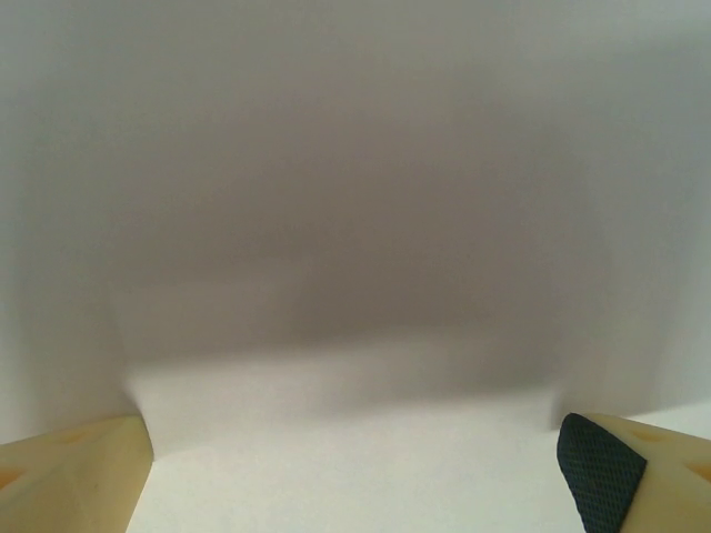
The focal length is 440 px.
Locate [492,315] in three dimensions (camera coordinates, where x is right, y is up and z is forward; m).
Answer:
(0.028, -0.009, 0.089)

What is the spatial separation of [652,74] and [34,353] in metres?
0.125

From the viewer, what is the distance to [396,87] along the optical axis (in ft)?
0.240

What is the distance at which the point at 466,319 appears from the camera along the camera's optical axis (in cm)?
8.9

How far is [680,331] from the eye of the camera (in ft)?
0.310

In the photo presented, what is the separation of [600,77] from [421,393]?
0.227 feet

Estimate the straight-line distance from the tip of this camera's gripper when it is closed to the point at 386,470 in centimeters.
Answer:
1.4

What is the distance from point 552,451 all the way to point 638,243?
0.052 m

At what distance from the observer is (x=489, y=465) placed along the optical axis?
0.102 metres

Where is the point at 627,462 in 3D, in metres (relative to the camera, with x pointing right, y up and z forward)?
(0.045, -0.032, 0.072)

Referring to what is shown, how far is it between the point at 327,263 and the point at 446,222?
24 mm

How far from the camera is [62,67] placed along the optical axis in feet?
0.224

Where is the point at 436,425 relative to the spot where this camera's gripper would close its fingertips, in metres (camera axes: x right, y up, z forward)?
(0.017, 0.001, 0.004)

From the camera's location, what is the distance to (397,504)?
4.10 inches

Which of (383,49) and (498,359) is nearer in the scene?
(383,49)

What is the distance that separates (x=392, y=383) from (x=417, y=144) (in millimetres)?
49

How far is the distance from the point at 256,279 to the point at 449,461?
62mm

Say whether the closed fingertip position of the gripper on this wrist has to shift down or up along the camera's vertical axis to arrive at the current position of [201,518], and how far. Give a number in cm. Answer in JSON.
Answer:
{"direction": "down", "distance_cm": 2.2}

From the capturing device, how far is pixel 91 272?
7.9 cm

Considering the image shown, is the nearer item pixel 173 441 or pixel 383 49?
pixel 383 49

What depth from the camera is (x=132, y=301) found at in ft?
0.269

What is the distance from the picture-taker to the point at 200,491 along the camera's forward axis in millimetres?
98

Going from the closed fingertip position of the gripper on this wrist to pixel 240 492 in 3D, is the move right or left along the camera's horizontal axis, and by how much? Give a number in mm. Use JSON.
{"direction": "left", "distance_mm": 27}

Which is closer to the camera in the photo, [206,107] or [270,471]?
[206,107]

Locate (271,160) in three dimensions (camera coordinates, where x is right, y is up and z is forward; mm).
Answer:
(-15, 19, 76)
